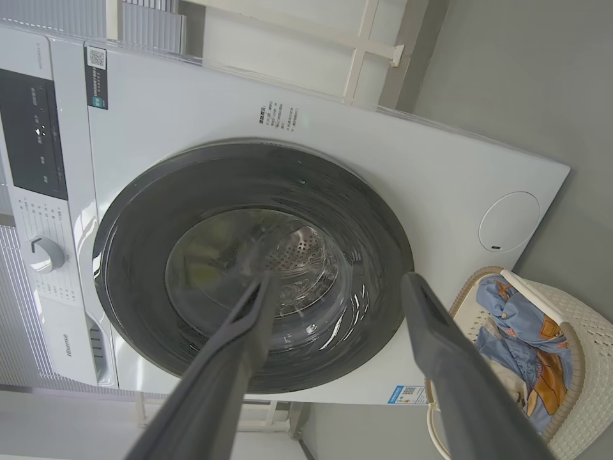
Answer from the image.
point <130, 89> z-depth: 0.365 m
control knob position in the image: <46, 253>
